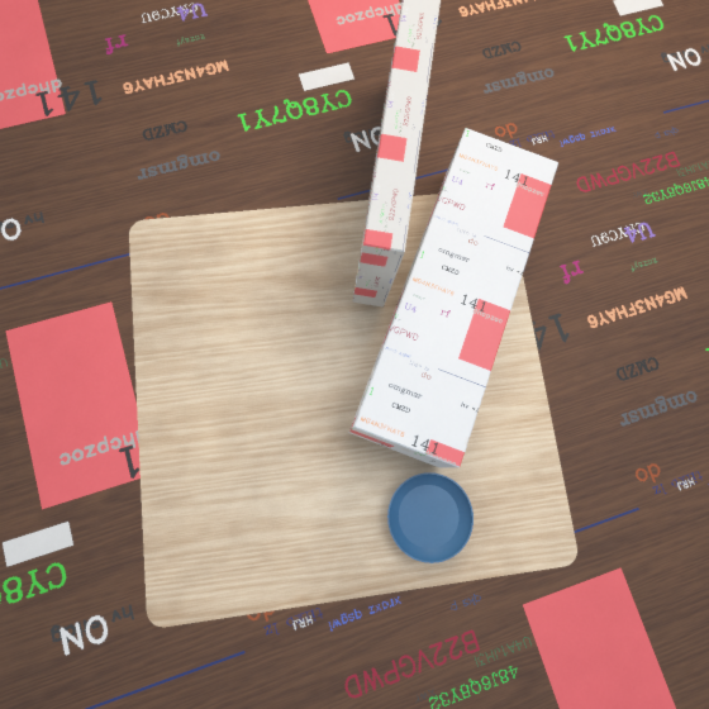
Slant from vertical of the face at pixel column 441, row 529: 90 degrees
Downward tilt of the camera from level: 78 degrees
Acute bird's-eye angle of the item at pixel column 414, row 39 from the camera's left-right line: 81 degrees
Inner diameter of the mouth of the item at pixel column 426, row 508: 5.4cm
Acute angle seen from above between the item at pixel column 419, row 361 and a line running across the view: 69 degrees
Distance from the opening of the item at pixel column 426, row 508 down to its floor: 0.7cm
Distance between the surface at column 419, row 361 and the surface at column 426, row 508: 10.4cm
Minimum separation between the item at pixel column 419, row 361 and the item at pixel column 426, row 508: 0.4cm
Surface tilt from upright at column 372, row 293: 0 degrees
